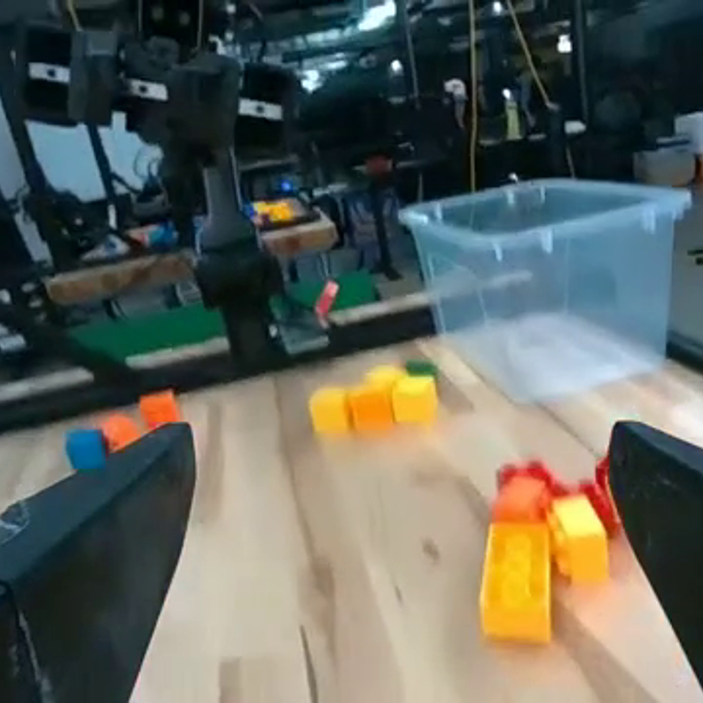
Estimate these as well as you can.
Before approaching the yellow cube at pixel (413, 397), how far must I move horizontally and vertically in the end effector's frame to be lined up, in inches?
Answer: Right: 1 inch, then down: 7 inches
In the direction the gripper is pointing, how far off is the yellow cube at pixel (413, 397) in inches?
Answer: 15 inches
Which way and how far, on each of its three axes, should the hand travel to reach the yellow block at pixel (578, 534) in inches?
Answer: Right: 4 inches, then down: 6 inches, then forward: 7 inches
